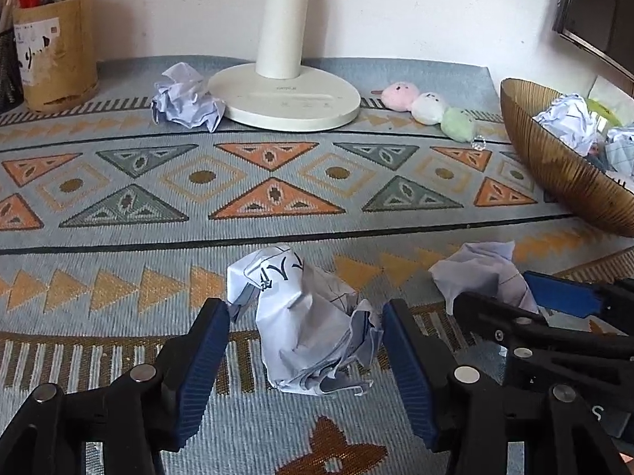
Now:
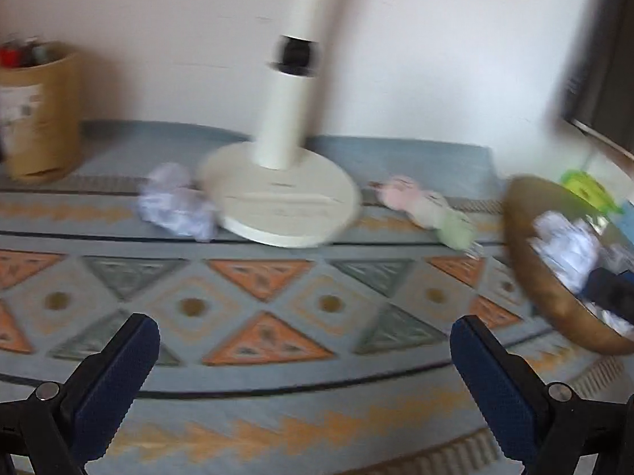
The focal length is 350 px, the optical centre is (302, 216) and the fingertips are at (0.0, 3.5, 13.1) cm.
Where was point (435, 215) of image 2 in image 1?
[436, 109]
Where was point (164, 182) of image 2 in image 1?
[172, 76]
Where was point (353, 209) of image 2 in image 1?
[356, 107]
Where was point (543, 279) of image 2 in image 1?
[549, 147]
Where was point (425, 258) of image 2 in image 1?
[430, 146]
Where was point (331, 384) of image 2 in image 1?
[340, 234]
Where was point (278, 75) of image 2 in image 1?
out of view
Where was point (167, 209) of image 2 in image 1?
[177, 97]
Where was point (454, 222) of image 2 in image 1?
[455, 115]
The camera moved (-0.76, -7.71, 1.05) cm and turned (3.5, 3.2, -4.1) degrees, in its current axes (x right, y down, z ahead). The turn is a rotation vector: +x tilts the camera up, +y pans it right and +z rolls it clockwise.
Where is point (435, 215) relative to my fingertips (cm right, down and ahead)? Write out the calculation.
Same point in image 1: (436, 109)
Lens distortion: too large to triangulate
Estimated depth ≈ 33.4 cm
Right of the camera ≈ 13.4 cm
Down from the camera ≈ -0.1 cm
From the fingertips = (right, down, depth) - fingertips = (13.4, -0.1, 33.4) - (0.0, 3.5, 13.1) = (13.4, -3.6, 20.3) cm
Between the fingers? no
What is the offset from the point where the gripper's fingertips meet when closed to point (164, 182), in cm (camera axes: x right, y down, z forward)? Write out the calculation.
Same point in image 1: (172, 76)
Lens distortion: too large to triangulate
Estimated depth ≈ 23.3 cm
Right of the camera ≈ -9.8 cm
Down from the camera ≈ -2.4 cm
From the fingertips = (right, down, depth) - fingertips = (-9.8, -2.4, 23.3) - (0.0, 3.5, 13.1) = (-9.8, -5.9, 10.2) cm
Between the fingers? no
